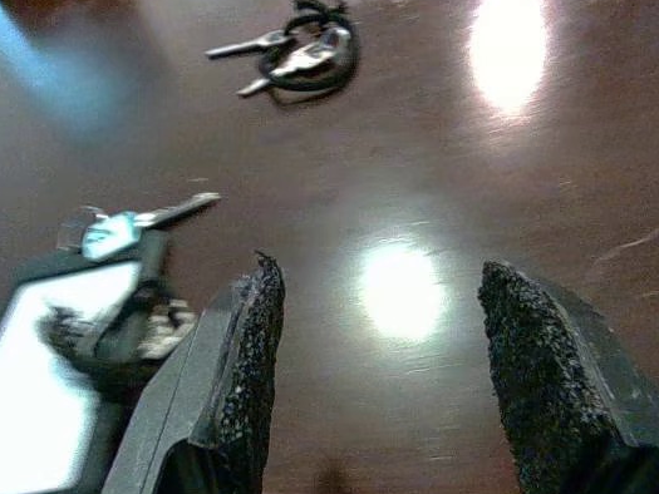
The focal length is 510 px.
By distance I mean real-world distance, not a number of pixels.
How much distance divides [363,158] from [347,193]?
22 mm

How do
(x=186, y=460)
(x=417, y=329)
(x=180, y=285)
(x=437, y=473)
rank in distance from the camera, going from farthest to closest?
(x=180, y=285) > (x=417, y=329) > (x=437, y=473) > (x=186, y=460)

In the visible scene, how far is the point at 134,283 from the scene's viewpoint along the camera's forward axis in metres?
0.18

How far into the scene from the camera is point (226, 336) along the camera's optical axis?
8.4 centimetres

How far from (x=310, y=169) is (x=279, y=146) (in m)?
0.03

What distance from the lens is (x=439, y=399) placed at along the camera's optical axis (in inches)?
5.58

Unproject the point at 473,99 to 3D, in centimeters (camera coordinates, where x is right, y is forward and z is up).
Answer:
(6.5, 22.3, 6.6)

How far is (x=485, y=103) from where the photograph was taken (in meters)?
0.22

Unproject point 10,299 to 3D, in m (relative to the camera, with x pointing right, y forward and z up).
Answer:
(-0.122, 0.197, -0.020)

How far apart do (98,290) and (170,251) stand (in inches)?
1.19

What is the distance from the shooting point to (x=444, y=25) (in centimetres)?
26.9

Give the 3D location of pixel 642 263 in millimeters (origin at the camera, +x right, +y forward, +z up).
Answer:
(95, 151, -5)

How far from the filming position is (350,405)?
0.15m

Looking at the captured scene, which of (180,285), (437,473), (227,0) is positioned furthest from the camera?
(227,0)

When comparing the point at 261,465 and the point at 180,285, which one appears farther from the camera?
the point at 180,285

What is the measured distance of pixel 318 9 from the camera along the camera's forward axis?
28.9cm

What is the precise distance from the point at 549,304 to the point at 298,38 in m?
0.25

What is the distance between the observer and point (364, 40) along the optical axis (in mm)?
278

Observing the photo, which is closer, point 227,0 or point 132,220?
point 132,220

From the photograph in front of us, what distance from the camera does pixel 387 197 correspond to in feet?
0.65

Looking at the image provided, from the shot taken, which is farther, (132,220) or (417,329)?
(132,220)

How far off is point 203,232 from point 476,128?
0.12m

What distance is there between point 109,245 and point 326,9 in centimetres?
18.1
